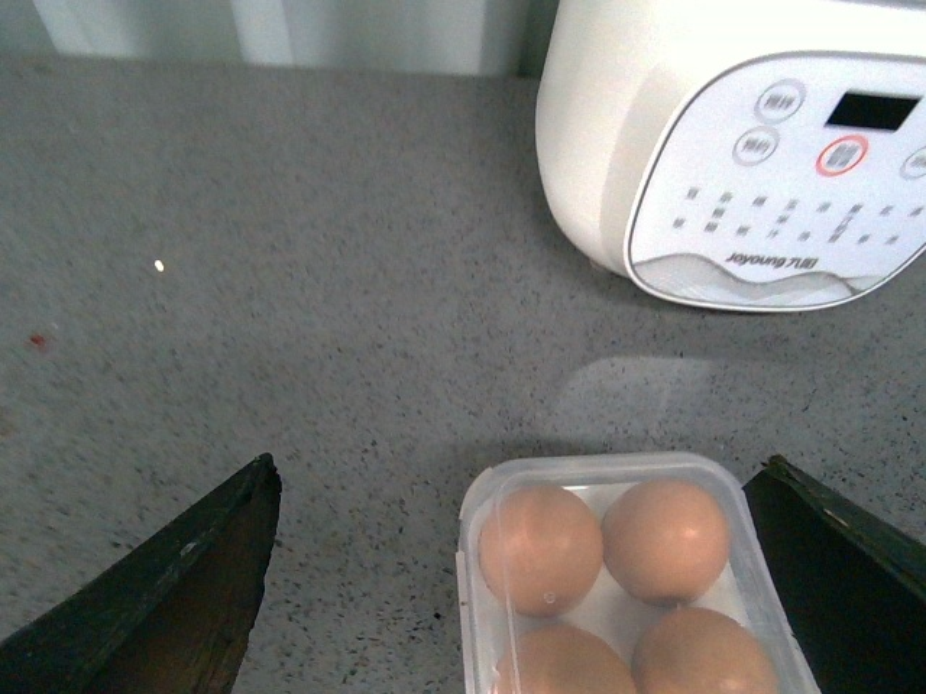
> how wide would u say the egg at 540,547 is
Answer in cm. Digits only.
3.9
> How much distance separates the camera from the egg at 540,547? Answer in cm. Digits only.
17.7
